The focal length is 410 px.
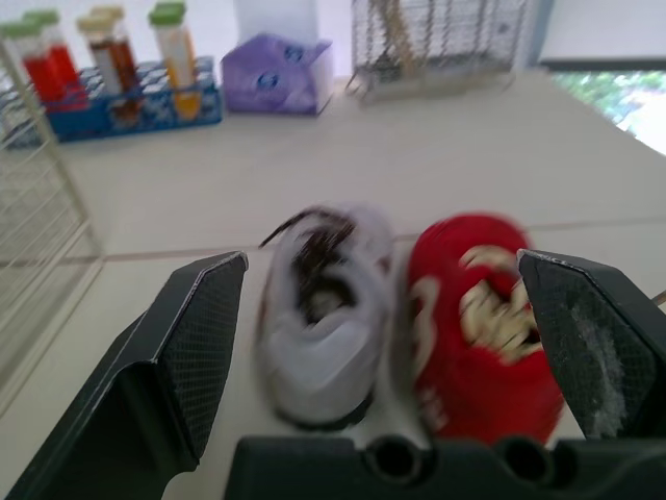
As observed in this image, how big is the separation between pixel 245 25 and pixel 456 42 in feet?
0.843

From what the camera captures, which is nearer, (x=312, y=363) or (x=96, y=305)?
(x=312, y=363)

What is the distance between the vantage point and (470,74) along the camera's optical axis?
21.14 inches

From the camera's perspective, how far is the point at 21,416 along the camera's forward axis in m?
0.192

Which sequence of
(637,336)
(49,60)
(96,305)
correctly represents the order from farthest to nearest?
(49,60)
(96,305)
(637,336)

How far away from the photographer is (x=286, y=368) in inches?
6.37

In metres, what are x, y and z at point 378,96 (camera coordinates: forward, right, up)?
(0.515, 0.057, 0.195)

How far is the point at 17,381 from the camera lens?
206mm

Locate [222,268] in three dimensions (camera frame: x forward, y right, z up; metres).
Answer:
(0.087, -0.024, -0.004)

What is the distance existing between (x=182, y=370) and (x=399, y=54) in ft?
1.678

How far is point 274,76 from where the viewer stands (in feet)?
1.525

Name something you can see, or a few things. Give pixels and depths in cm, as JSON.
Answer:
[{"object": "tube rack", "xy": [116, 93], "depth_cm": 44.4}]

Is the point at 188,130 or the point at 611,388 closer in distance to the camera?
the point at 611,388

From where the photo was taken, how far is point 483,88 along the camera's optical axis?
0.552 metres

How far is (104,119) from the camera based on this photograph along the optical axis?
450 millimetres

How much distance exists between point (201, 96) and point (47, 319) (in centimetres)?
31.3

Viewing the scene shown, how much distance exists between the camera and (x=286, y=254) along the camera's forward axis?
0.615ft

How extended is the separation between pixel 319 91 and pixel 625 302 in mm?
462
